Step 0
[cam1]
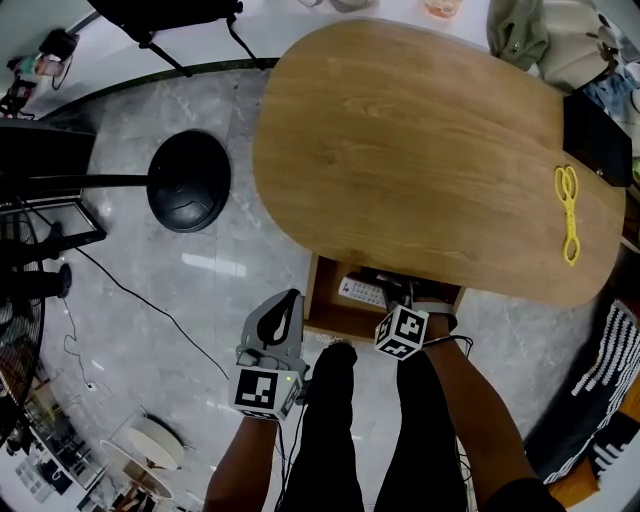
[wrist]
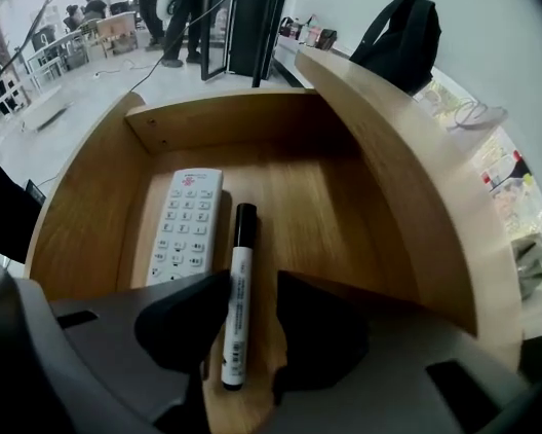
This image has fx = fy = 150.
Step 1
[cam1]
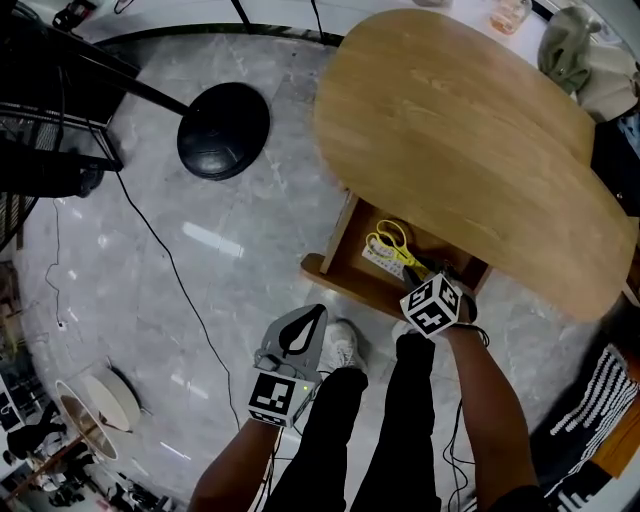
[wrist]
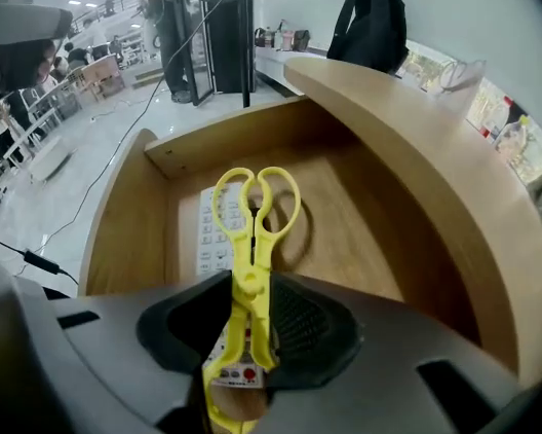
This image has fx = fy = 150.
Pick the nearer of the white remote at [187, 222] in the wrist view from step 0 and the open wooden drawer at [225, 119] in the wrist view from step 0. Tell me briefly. Should be the white remote.
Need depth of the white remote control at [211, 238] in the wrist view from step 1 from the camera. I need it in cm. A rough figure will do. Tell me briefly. About 14 cm.
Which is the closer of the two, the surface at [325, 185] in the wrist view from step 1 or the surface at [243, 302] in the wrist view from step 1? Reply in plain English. The surface at [243, 302] in the wrist view from step 1, by the look of it.
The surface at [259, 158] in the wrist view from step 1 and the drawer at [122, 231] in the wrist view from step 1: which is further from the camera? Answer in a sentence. The farther one is the surface at [259, 158] in the wrist view from step 1.
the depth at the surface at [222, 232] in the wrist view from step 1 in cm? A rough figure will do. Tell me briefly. Close to 14 cm.
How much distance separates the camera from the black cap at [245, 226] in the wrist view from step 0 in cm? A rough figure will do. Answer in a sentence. I'd estimate 12 cm.
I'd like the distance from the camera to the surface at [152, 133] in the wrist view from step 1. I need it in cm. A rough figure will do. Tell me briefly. Roughly 17 cm from the viewpoint.
